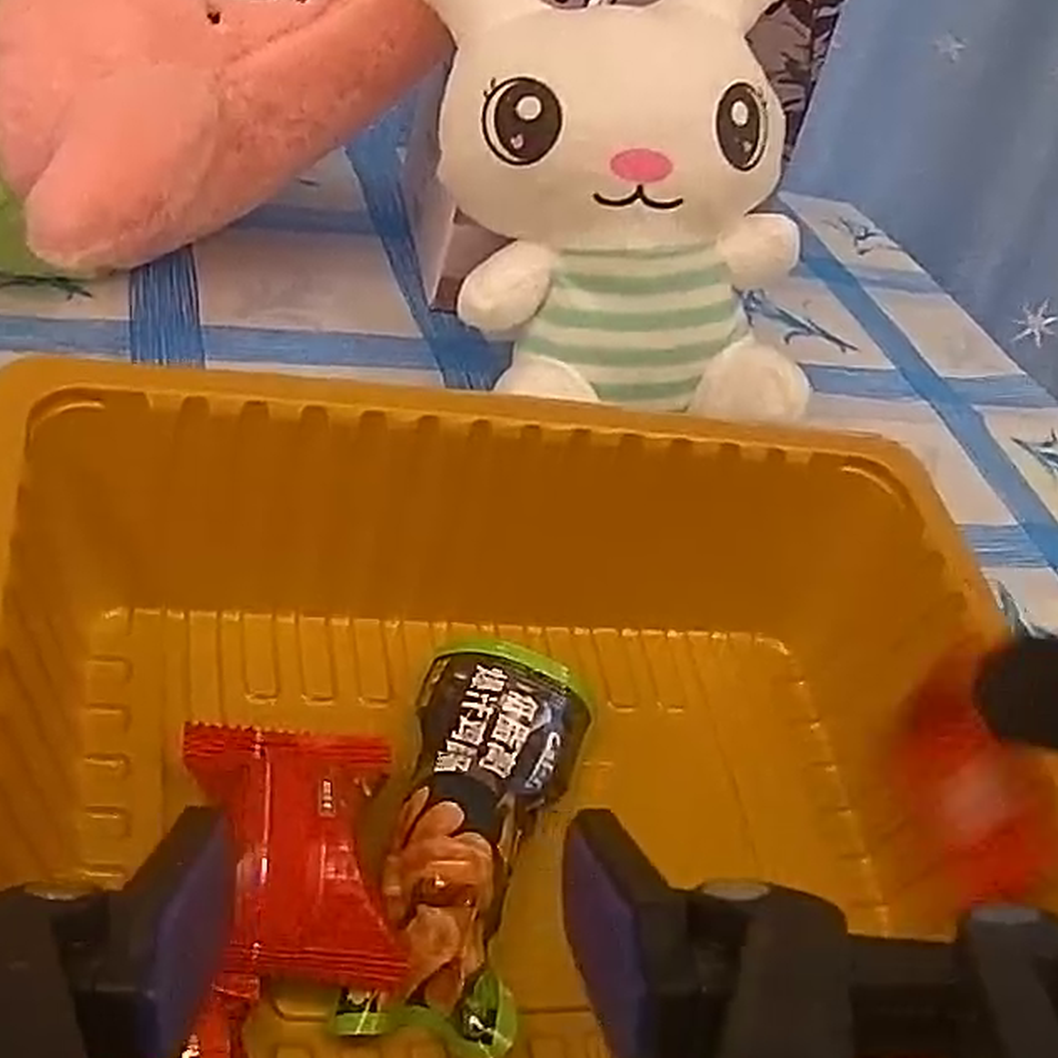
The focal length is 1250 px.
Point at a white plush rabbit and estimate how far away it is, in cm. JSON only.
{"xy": [608, 136], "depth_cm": 38.7}
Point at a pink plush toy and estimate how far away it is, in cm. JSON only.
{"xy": [146, 84], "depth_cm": 41.0}
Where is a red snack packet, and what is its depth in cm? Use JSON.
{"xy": [292, 791], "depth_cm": 27.8}
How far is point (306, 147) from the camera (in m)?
0.467
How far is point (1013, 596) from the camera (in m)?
0.440
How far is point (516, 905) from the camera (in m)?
0.297
